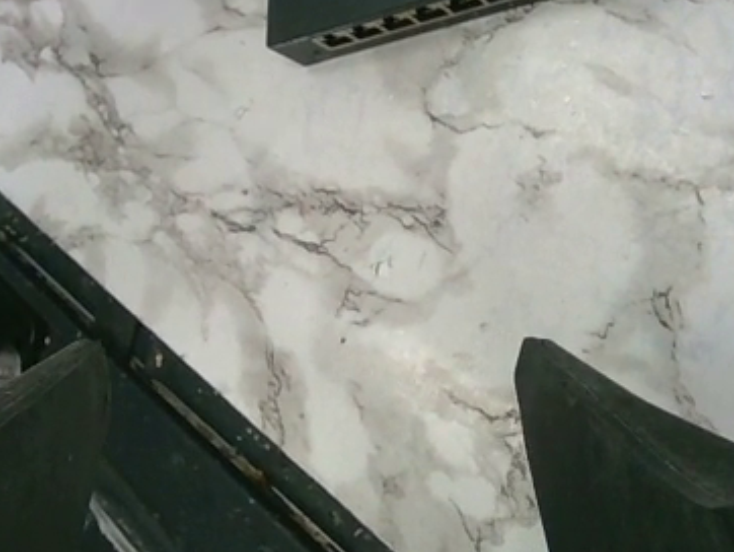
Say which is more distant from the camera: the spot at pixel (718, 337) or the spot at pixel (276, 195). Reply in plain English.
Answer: Looks like the spot at pixel (276, 195).
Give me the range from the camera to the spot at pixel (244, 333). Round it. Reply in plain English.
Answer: Its depth is about 14 inches.
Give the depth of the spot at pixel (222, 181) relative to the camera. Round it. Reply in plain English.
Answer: The depth is 15 inches.
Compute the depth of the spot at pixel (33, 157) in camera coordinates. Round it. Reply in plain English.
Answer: 18 inches, roughly.
